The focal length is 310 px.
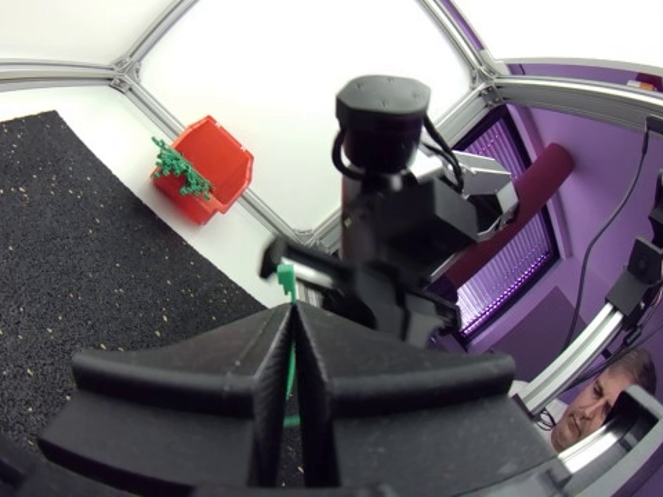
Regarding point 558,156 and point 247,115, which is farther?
point 558,156

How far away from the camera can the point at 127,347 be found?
23.1 cm

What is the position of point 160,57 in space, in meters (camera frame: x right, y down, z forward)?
(-0.421, -0.484, 0.596)

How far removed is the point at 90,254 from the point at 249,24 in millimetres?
667

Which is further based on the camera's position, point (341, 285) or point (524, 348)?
point (524, 348)

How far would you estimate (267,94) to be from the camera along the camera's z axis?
0.699 m

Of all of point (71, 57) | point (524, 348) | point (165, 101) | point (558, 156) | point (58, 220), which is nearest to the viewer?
point (58, 220)

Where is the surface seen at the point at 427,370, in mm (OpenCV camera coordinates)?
(14, 18, 42)

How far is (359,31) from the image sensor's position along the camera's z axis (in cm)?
65.9

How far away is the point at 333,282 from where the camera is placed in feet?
0.610

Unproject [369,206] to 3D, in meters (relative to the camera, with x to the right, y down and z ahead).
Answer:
(0.026, -0.029, 0.213)

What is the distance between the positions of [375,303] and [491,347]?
3.342 metres

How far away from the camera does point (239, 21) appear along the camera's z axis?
598mm

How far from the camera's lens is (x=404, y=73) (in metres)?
0.728

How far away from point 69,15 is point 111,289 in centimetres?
47.3

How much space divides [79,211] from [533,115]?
9.973 feet

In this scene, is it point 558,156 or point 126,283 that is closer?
point 126,283

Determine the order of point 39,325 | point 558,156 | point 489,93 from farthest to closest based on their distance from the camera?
point 558,156
point 489,93
point 39,325

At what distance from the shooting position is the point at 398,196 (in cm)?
18.7

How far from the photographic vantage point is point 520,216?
2.209 metres

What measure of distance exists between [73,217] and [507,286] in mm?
3945

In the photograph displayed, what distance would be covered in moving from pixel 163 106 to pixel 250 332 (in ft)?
2.618

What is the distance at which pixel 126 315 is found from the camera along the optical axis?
252 mm
